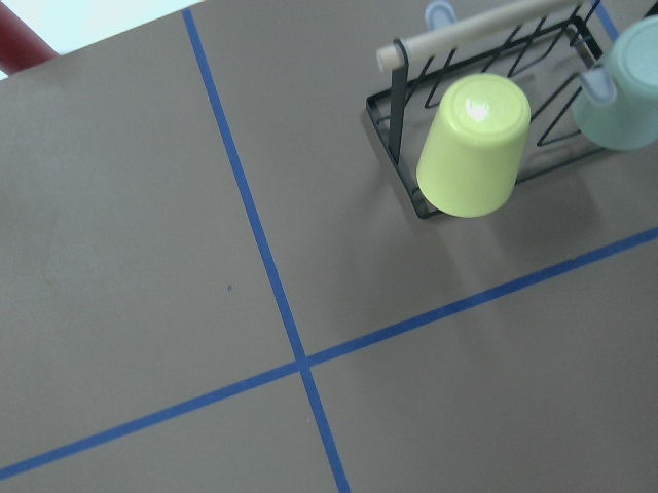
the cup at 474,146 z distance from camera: 12 inches
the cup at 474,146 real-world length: 4 inches
